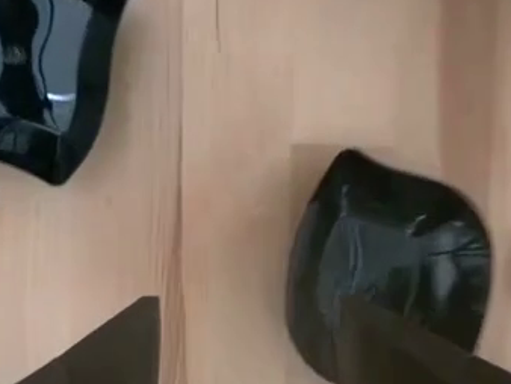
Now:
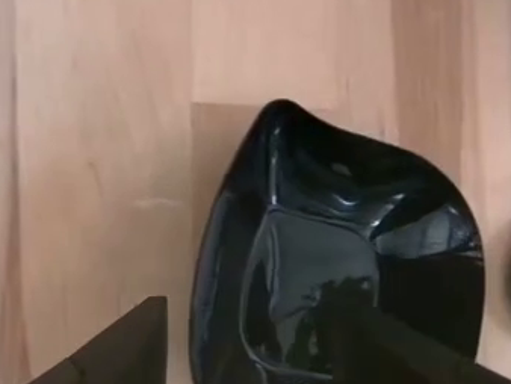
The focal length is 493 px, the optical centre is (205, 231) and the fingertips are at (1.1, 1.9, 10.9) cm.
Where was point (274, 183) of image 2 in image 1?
[343, 204]
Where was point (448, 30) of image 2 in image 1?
[484, 89]
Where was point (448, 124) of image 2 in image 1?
[481, 157]
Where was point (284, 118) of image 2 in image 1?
[352, 161]
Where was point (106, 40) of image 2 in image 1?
[237, 106]
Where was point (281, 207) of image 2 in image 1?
[348, 219]
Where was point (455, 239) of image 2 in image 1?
[459, 243]
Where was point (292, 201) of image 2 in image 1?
[357, 213]
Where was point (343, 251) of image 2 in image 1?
[395, 245]
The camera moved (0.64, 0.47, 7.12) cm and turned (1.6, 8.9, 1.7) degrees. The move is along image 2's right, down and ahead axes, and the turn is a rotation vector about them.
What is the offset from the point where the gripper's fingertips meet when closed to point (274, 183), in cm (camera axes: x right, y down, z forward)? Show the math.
In image 1: (343, 204)
Lens distortion: small
Corrected for the turn = (343, 204) rotated by (-1.6, -8.9, -1.7) degrees = (263, 216)
Parallax in y = 216 − 183 = 33 px
Pixels from centre = 216 − 231 = -15 px
Depth = (focal length × move down − pixels from centre × move ahead) / parallax = (493 × 0.47 − (-15) × 7.12) / 33 = (231.71 − (-106.8)) / 33 = 338.51 / 33 = 10.3 cm
Right of the camera = (x − centre x) × depth / focal length = (274 − 205) × 10.3 / 493 = 1.4 cm
Down from the camera = (y − centre y) × depth / focal length = (183 − 231) × 10.3 / 493 = -1.0 cm
From the fingertips = (right, down, depth) − fingertips = (1.4, -1.0, 10.3) − (1.1, 1.9, 10.9) = (0.3, -2.9, -0.6) cm
Is that point where the fingertips would close? no
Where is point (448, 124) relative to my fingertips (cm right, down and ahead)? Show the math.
In image 1: (481, 157)
Lens distortion: small
Corrected for the turn = (481, 157) rotated by (-1.6, -8.9, -1.7) degrees = (385, 169)
Parallax in x = 385 − 448 = -63 px
Pixels from centre = 385 − 205 = 180 px
Depth = (focal length × move right − pixels from centre × move ahead) / parallax = (493 × 0.64 − 180 × 7.12) / (-63) = (315.52 − 1281.6) / (-63) = -966.08 / (-63) = 15.3 cm
Right of the camera = (x − centre x) × depth / focal length = (448 − 205) × 15.3 / 493 = 7.5 cm
Down from the camera = (y − centre y) × depth / focal length = (124 − 231) × 15.3 / 493 = -3.3 cm
From the fingertips = (right, down, depth) − fingertips = (7.5, -3.3, 15.3) − (1.1, 1.9, 10.9) = (6.4, -5.2, 4.4) cm
Is that point where the fingertips would close? no
